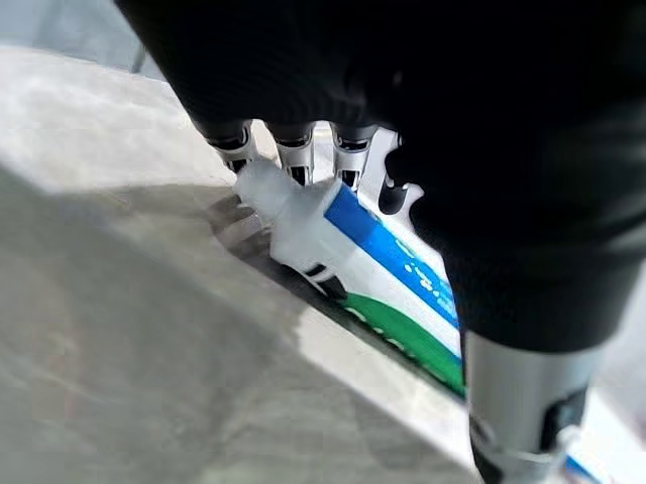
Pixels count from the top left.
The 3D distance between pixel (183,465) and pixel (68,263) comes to 3.3 inches.
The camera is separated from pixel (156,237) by 4.2 inches.
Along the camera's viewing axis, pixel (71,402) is 4.3 inches out.
